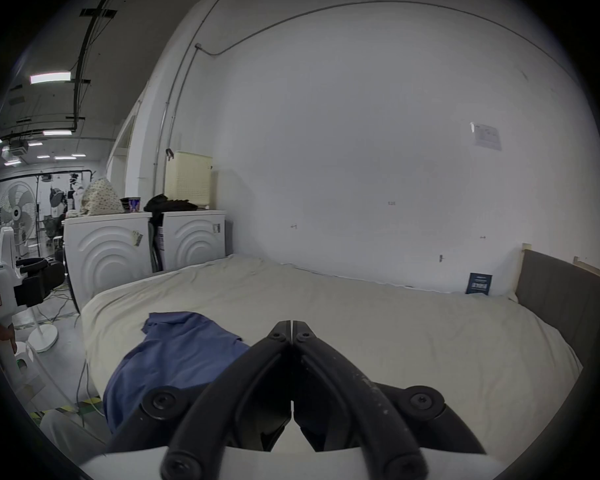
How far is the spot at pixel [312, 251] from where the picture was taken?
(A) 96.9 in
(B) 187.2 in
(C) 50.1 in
C

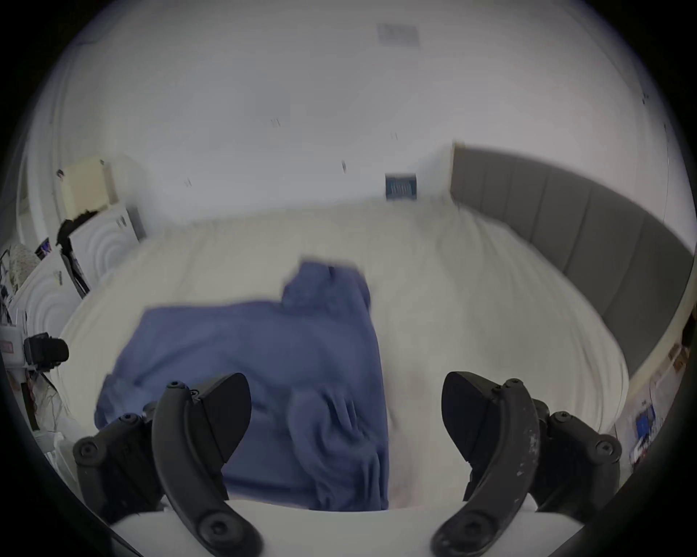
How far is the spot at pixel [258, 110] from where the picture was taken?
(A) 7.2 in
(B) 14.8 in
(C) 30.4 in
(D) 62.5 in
C

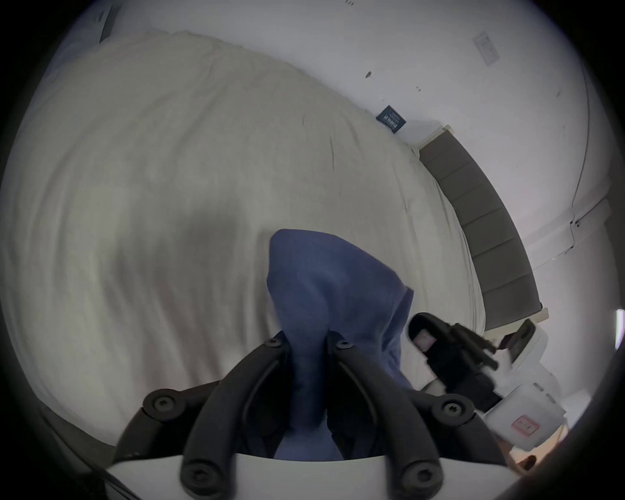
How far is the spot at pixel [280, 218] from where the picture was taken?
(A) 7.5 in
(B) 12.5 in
A

